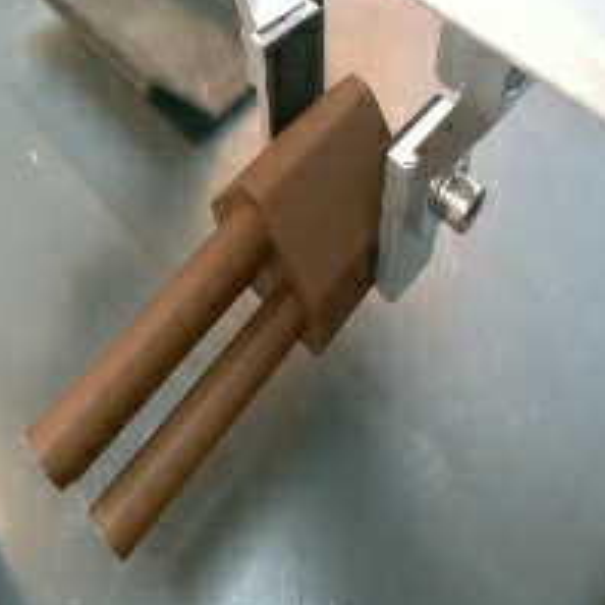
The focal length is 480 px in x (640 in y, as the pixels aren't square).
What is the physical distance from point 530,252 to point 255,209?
5.04 inches

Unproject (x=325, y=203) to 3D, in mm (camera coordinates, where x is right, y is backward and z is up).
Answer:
(6, -120, 19)

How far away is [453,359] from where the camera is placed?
0.566 feet

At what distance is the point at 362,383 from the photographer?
0.559 ft

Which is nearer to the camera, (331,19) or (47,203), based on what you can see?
(47,203)

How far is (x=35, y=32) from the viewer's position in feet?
0.888

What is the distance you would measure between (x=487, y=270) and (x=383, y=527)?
0.088m

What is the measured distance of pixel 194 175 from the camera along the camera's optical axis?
21.8 centimetres

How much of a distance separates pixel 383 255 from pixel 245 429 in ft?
0.233

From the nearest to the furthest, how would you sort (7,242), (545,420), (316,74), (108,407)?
1. (108,407)
2. (316,74)
3. (545,420)
4. (7,242)

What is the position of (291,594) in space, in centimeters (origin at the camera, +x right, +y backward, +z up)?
(-0.3, -14.3, -6.6)

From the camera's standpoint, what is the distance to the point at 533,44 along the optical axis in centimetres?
6.4

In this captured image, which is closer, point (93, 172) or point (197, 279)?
point (197, 279)

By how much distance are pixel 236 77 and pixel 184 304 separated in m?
0.148

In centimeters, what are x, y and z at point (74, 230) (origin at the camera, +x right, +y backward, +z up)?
(-9.8, -20.8, 2.3)

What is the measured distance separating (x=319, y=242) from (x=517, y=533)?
9.5cm

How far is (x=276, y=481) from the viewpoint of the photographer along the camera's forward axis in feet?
0.517

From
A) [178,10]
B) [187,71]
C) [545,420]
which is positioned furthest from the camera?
[178,10]

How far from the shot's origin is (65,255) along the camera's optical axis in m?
0.202

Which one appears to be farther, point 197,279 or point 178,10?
point 178,10

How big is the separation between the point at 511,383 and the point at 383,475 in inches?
2.11

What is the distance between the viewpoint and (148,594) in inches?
5.72

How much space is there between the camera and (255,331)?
12.5 cm
